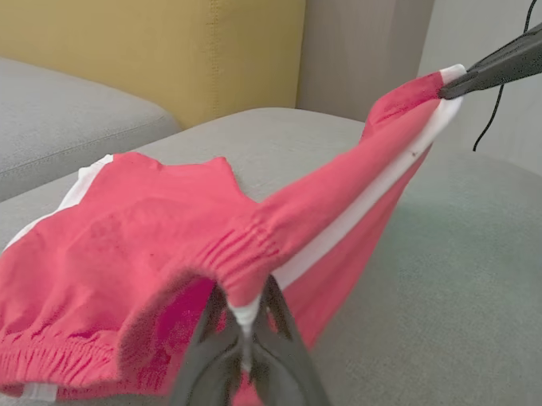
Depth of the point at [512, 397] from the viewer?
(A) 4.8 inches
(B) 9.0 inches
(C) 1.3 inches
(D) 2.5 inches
B
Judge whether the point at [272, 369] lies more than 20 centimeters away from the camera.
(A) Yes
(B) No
B
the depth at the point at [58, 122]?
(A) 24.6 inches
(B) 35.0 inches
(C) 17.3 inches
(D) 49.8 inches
A
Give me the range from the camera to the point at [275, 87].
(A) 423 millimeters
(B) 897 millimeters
B
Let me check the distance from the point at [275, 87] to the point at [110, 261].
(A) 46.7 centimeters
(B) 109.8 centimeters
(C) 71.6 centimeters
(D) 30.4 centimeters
C
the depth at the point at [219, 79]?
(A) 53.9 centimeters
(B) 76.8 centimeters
B
